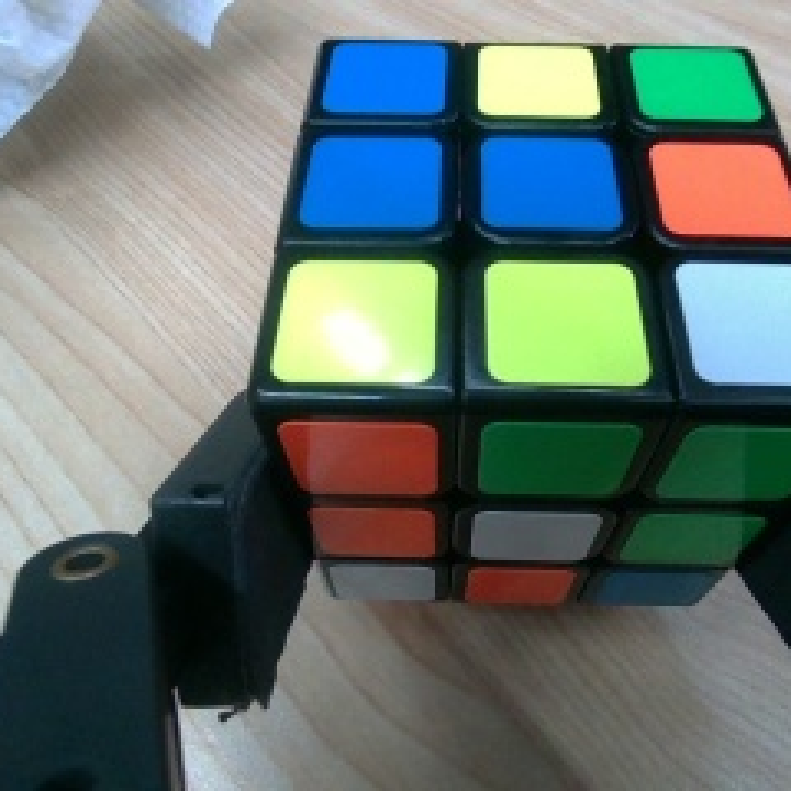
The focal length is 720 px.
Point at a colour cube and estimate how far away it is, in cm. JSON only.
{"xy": [561, 387], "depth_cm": 5.6}
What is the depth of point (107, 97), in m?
0.208
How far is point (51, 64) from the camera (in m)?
0.160
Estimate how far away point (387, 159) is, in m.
0.070
